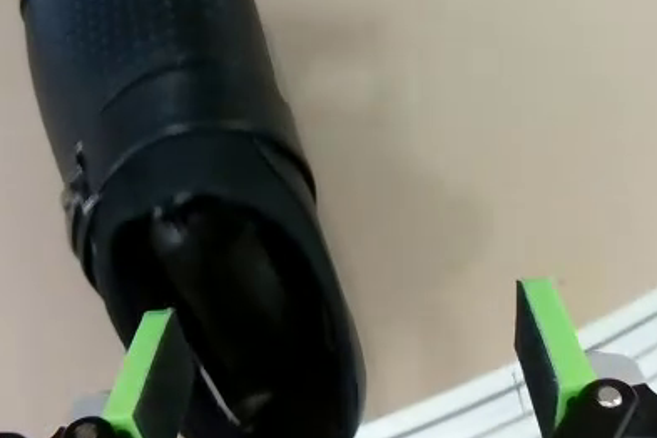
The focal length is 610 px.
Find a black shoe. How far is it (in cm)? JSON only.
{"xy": [168, 121], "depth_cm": 15.9}
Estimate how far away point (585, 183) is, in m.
0.272
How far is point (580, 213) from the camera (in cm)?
27.3
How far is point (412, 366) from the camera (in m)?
0.269
